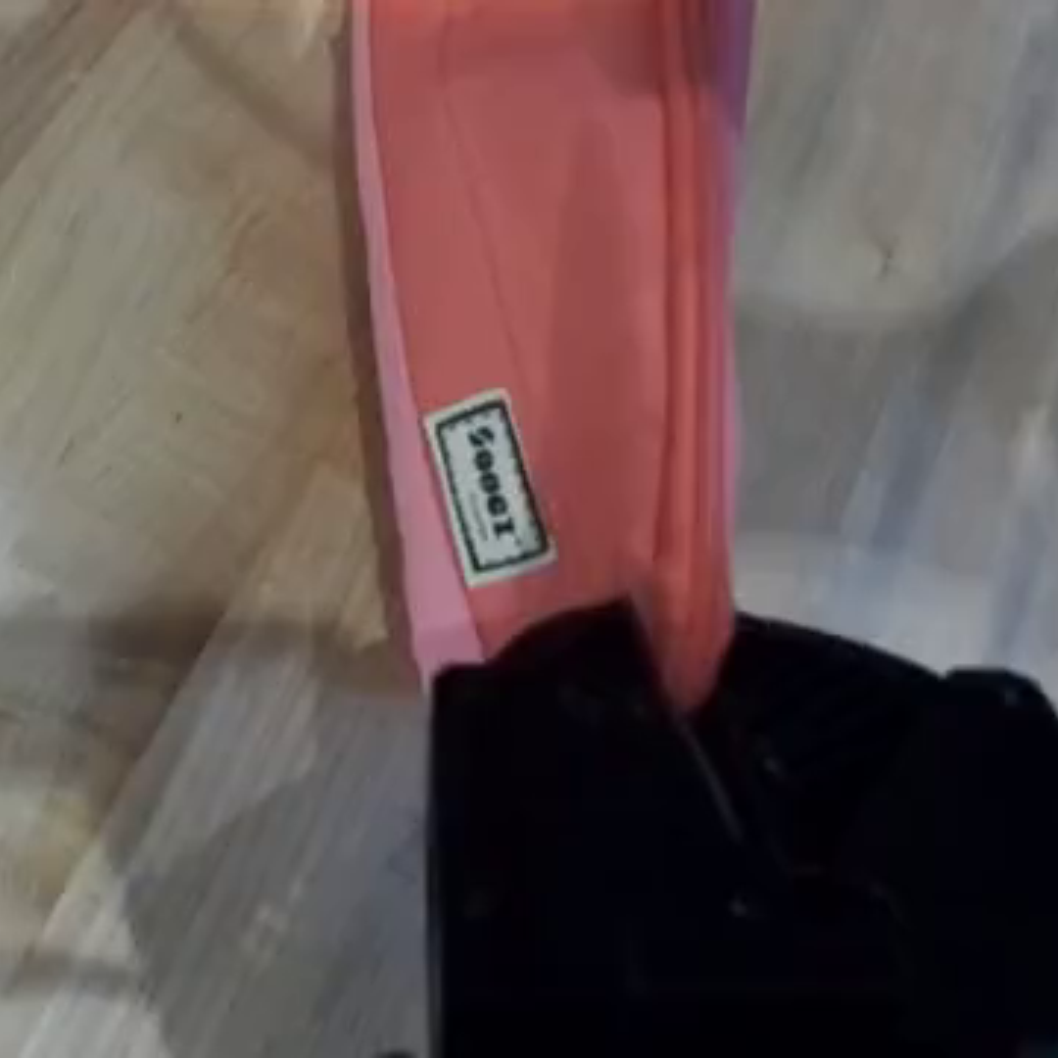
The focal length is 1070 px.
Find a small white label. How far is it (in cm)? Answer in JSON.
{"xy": [498, 530], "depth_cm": 21.6}
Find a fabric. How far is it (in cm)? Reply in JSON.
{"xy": [551, 107], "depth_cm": 20.3}
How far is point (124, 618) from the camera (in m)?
0.23
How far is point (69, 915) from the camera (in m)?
0.22
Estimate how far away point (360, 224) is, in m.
0.27
